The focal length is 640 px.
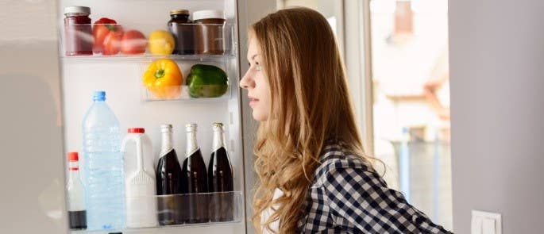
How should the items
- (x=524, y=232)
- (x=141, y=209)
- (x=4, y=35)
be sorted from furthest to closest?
(x=141, y=209) > (x=524, y=232) > (x=4, y=35)

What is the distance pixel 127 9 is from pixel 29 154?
71.7 inches

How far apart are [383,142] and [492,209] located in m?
1.18

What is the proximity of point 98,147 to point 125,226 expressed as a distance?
25 cm

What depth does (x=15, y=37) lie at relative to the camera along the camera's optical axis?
0.20 metres

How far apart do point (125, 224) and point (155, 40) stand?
1.80 ft

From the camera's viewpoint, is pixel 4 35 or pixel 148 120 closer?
pixel 4 35

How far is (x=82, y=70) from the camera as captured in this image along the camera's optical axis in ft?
6.40

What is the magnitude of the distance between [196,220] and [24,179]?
172 centimetres

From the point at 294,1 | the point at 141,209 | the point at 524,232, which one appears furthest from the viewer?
the point at 294,1

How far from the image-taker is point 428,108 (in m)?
2.94

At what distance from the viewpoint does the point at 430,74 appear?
2.75m

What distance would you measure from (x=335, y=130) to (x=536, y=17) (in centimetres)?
45

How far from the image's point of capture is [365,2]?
226 cm

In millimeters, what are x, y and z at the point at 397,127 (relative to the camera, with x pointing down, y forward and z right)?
(43, 2652, 524)

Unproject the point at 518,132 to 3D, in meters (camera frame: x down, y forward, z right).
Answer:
(0.03, 1.19, 0.46)

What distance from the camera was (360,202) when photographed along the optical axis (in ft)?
3.63

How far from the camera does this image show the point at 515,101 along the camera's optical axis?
119 cm

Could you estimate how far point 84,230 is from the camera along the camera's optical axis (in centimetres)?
183

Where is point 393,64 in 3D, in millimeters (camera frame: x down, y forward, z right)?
(-213, 2586, 494)

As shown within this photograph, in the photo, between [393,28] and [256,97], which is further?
[393,28]

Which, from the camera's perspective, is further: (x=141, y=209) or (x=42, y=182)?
(x=141, y=209)

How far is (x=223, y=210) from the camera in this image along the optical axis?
192cm
